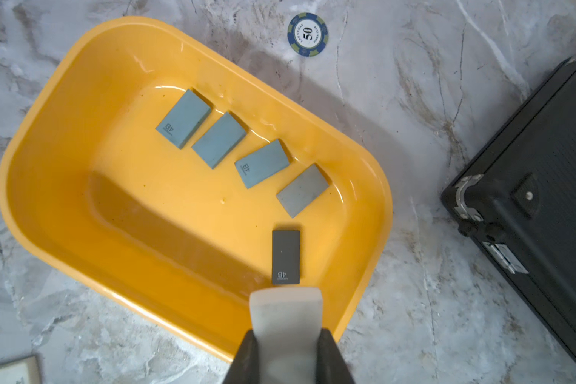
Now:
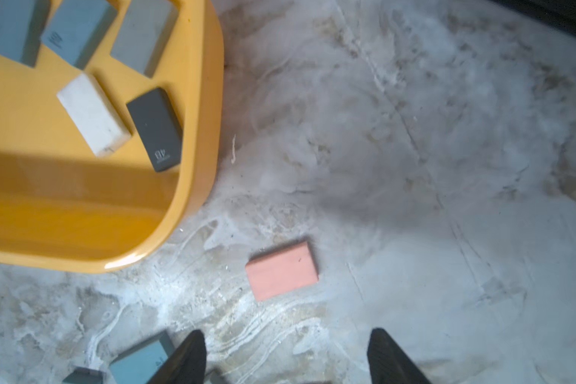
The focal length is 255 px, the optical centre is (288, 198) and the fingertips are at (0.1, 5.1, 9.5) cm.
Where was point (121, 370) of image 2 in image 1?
out of view
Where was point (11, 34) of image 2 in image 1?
[214, 147]
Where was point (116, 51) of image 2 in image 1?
[281, 196]
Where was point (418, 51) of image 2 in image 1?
[452, 275]
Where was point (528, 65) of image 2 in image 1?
[504, 311]
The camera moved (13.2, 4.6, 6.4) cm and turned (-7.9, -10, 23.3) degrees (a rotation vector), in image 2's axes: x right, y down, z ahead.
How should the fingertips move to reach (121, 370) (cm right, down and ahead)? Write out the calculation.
In image 1: out of view, so can't triangulate
Depth ≈ 18.2 cm
Right of the camera ≈ -11.9 cm
Down from the camera ≈ 11.5 cm
From the fingertips = (right, down, depth) − fingertips = (-11.9, 11.5, 18.2) − (0.1, 5.1, 9.5) = (-12.0, 6.4, 8.7) cm
If I closed now, would that point be between the fingertips? no
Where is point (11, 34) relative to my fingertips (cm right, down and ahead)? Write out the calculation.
In image 1: (214, 147)
Lens distortion: small
Corrected for the turn = (214, 147) rotated by (7.9, 10, -23.3) degrees = (237, 138)
Shift in x = 237 − 11 = 226 px
Pixels from centre = 237 − 288 = -51 px
Depth = (focal length × move right − pixels from centre × move ahead) / shift = (255 × 13.2 − (-51) × 6.4) / 226 = (3366 − (-326.4)) / 226 = 3692.4 / 226 = 16.3 cm
Right of the camera ≈ -17.7 cm
Down from the camera ≈ -9.8 cm
From the fingertips = (right, down, depth) − fingertips = (-17.7, -9.8, 16.3) − (0.1, 5.1, 9.5) = (-17.8, -14.9, 6.8) cm
If I closed now, would that point be between the fingertips? no
